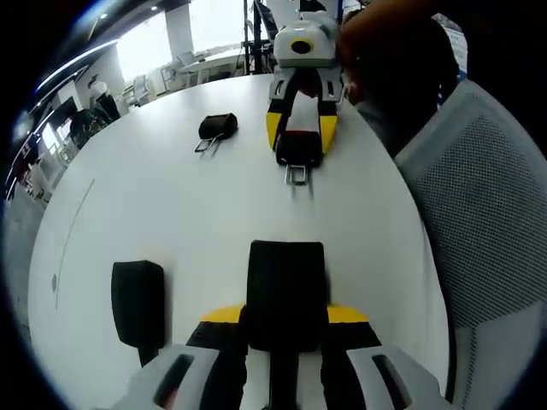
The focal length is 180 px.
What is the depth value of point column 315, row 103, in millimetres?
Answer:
299 millimetres.
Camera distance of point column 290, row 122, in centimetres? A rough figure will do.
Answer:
25 centimetres.
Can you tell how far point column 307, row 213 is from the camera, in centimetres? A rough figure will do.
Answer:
17 centimetres.
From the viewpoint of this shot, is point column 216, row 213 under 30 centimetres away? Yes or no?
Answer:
Yes.
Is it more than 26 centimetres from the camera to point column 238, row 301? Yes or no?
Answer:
No.
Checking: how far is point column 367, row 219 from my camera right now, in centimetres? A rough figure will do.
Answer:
16 centimetres.
